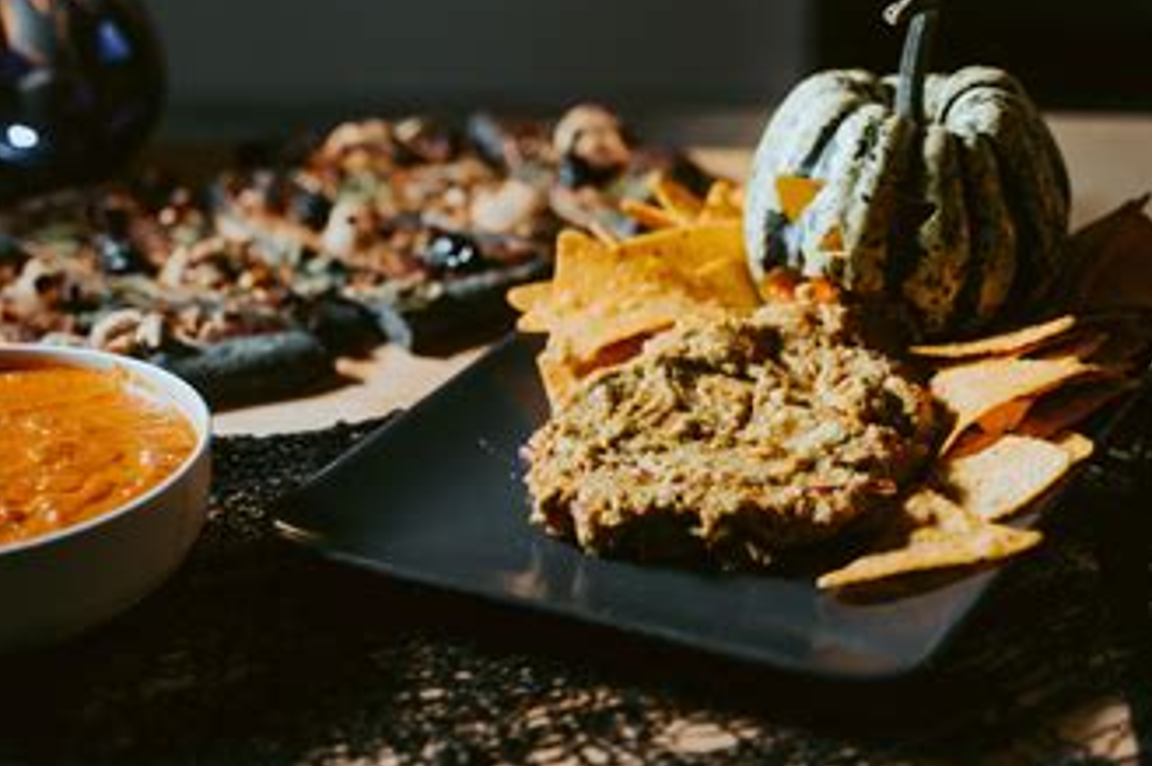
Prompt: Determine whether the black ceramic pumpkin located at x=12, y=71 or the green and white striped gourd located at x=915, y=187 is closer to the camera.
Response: It looks like the green and white striped gourd is nearer.

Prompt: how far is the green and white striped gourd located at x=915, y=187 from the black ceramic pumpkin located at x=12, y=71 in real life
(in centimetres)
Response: ~38.3 centimetres

